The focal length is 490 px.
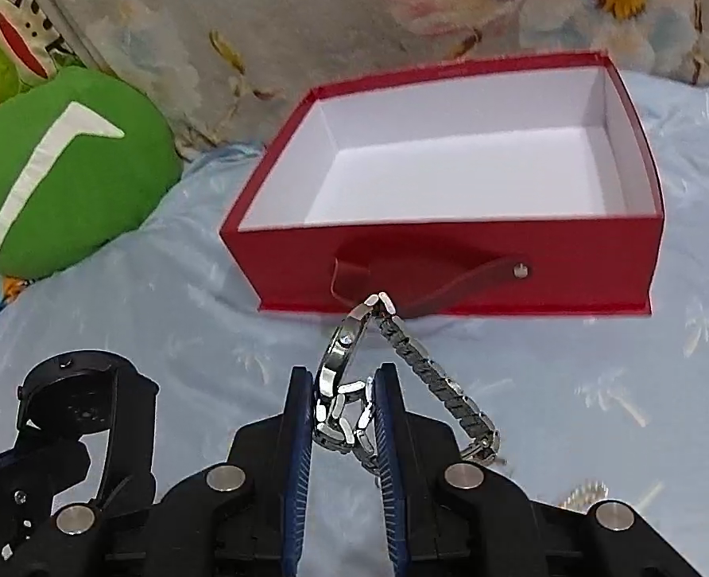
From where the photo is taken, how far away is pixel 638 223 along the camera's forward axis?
0.860 ft

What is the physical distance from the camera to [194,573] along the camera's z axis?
58 millimetres

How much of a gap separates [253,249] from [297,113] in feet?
0.631

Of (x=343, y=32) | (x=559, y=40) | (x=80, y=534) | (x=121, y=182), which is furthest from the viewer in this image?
(x=121, y=182)

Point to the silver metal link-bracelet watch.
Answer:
[335,363]

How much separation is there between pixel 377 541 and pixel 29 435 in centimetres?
19.1

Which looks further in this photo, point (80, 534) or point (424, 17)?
point (424, 17)

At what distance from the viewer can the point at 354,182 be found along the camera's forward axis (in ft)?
1.719

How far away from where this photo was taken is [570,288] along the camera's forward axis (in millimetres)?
320

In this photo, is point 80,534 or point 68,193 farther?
point 68,193

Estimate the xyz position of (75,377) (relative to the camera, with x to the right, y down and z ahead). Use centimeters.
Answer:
(-9.6, 3.2, 14.9)

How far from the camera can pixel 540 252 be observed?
0.995 ft

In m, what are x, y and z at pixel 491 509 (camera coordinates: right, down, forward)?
(0.022, 0.036, 0.072)

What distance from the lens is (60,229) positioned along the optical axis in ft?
1.937

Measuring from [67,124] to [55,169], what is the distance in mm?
71

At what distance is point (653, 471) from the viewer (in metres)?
0.233

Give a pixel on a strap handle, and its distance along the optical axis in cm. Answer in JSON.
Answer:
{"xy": [469, 287], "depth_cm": 32.6}

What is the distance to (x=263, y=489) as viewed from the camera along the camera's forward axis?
0.080 m

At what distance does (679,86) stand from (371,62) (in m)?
0.368
